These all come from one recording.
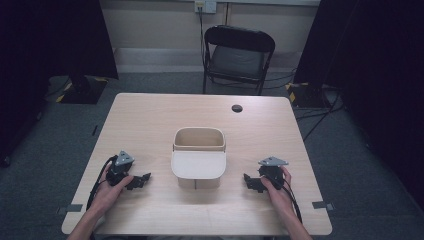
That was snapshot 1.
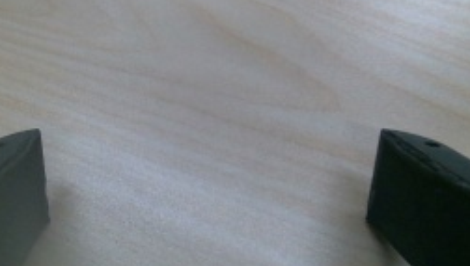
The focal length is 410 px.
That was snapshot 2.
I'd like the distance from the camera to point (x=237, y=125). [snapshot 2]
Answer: 147 mm
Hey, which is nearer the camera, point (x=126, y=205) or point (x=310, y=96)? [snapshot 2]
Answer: Point (x=126, y=205)
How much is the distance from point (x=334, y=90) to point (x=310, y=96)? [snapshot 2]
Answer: 9 mm
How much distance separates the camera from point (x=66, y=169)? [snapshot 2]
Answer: 134 mm
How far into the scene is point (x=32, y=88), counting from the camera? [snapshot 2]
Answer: 150 mm
